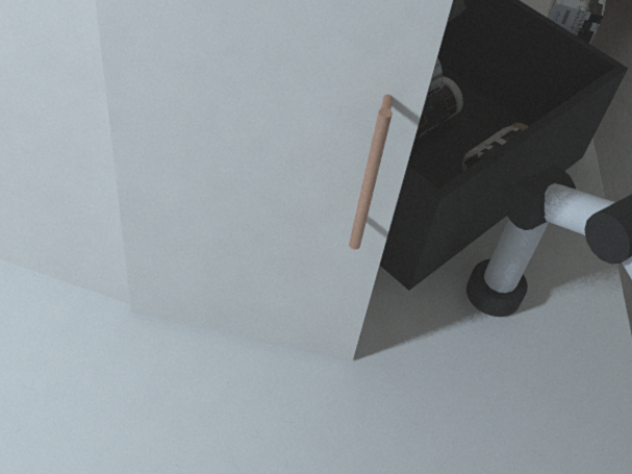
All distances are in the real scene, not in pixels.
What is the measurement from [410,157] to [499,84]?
0.210 meters

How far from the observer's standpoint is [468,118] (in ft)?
4.071

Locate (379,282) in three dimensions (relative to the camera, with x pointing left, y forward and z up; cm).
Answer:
(-8.1, 101.8, -5.8)

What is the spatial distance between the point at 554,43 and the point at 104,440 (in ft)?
2.636

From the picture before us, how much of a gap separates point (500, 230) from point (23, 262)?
2.035 ft

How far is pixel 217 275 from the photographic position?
861 millimetres

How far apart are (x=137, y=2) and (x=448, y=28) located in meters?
0.758

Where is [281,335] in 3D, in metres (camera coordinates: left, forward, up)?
(0.040, 0.925, -0.114)

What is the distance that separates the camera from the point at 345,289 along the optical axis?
83.7 centimetres

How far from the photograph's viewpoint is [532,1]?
148.1 cm

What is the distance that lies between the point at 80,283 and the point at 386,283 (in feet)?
1.232

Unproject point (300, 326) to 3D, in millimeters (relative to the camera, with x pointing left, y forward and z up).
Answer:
(18, 904, -101)

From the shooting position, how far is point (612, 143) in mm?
2284

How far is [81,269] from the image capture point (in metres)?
0.933

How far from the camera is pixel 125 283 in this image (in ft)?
3.036

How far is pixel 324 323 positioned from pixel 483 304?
22.3 cm

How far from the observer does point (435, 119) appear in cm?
116.0

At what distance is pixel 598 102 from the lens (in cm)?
108.8
